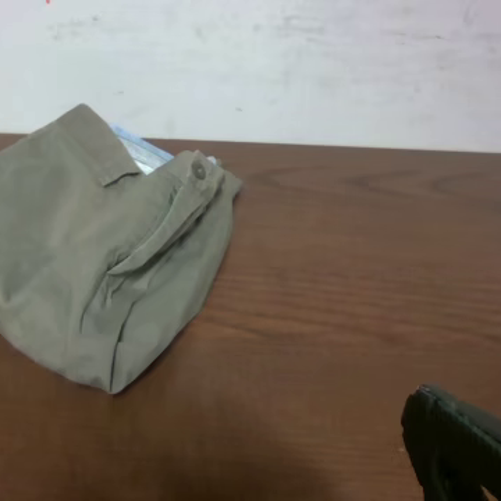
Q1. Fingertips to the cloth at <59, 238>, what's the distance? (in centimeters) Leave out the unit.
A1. 30.3

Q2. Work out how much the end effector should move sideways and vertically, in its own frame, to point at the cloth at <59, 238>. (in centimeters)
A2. left: 11.1, down: 8.3

